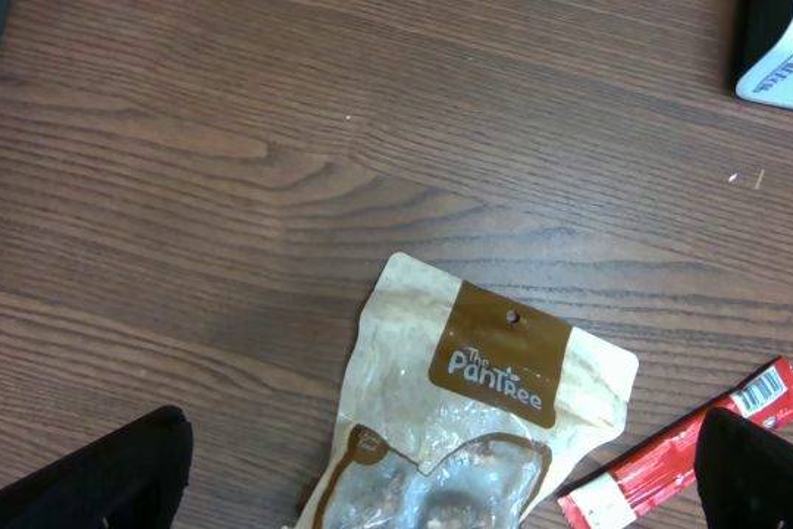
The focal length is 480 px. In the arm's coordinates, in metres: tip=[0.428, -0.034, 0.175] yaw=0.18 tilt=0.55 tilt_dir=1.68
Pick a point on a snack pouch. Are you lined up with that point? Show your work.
Snack pouch: at (486, 390)
Where the gripper would land: (423, 358)
Error right in the image ≈ 0.033 m
Error up in the image ≈ -0.015 m
Image right, in the arm's axes = (cos(yaw), sin(yaw)) = (cos(0.18), sin(0.18)) = (0.984, 0.179)
Image up, in the arm's axes = (-sin(yaw), cos(yaw)) = (-0.179, 0.984)
Move = error right × image right + error up × image up = 0.033 × (0.984, 0.179) + (-0.015) × (-0.179, 0.984) = (0.035, -0.009) m
Goal = tip + move = (0.428, -0.034) + (0.035, -0.009) = (0.463, -0.043) m
Length of the move = √(0.035² + (-0.009)²) = 0.036 m
Lined up (within 0.02 m)? 0.036 ≥ 0.02, so no
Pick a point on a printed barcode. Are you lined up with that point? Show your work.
Printed barcode: at (764, 390)
Where the gripper would land: (423, 358)
Error right in the image ≈ 0.199 m
Error up in the image ≈ -0.020 m
Image right, in the arm's axes = (cos(yaw), sin(yaw)) = (cos(0.18), sin(0.18)) = (0.984, 0.179)
Image up, in the arm's axes = (-sin(yaw), cos(yaw)) = (-0.179, 0.984)
Move = error right × image right + error up × image up = 0.199 × (0.984, 0.179) + (-0.020) × (-0.179, 0.984) = (0.199, 0.016) m
Goal = tip + move = (0.428, -0.034) + (0.199, 0.016) = (0.627, -0.018) m
Length of the move = √(0.199² + 0.016²) = 0.200 m
Lined up (within 0.02 m)? 0.200 ≥ 0.02, so no
